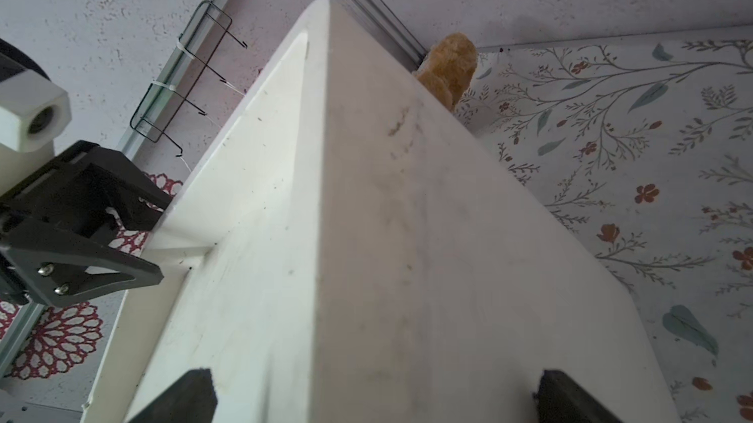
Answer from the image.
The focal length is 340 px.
Along the gripper's pointing direction, the brown plush @ (x=454, y=70) lies ahead of the fingertips by 40.6 cm.
In my own camera frame, to point at the brown plush @ (x=454, y=70) I have to go up.
The brown plush @ (x=454, y=70) is positioned to the gripper's right.
